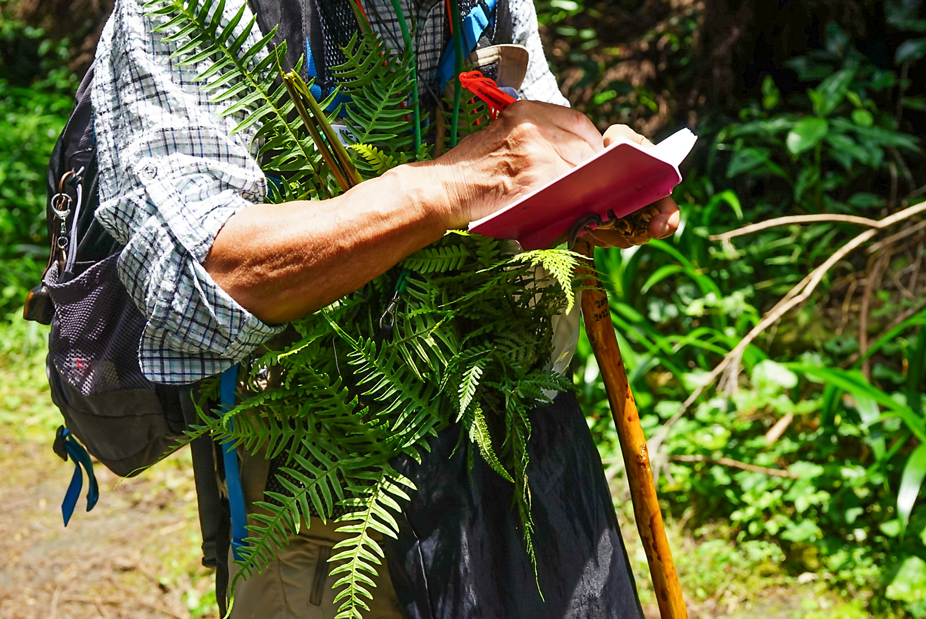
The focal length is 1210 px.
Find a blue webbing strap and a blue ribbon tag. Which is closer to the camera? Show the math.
Blue webbing strap: pixel (233, 465), depth ≈ 96.4 cm
Blue ribbon tag: pixel (77, 478), depth ≈ 113.7 cm
Compare the depths: 96.4 < 113.7
Closer: blue webbing strap
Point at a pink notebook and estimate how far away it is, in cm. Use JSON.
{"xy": [592, 192], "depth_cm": 86.8}
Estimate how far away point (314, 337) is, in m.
0.884
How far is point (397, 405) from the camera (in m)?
0.887
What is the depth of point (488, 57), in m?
0.973
